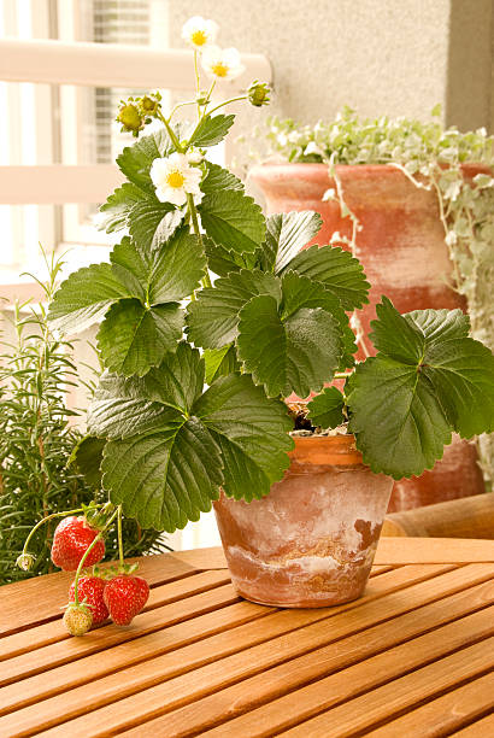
Operator: would the green strawberry leaf at 186,439 be more than 0.3 m across
Answer yes or no.
Robot: No
Operator: Before I do anything, I need to know how wide the wooden table slat at 246,659 is. Use m. Just the number.
Robot: 0.04
Operator: Depth estimate for the green strawberry leaf at 186,439, please. Use m. Just the number.
Robot: 1.17
Operator: What's the distance between the ripe red strawberry at 75,544 and the large terracotta planter at 388,270? Use m. Just the number.
Robot: 0.92
Operator: Before I do anything, I need to know how wide the ripe red strawberry at 75,544 is. Use m. Just the number.
Robot: 0.04
